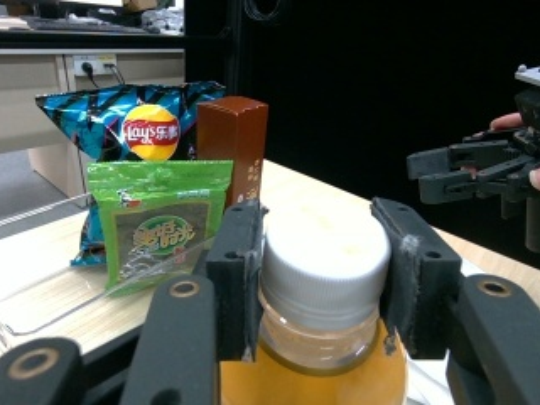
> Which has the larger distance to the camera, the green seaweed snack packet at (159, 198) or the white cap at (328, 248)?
The green seaweed snack packet
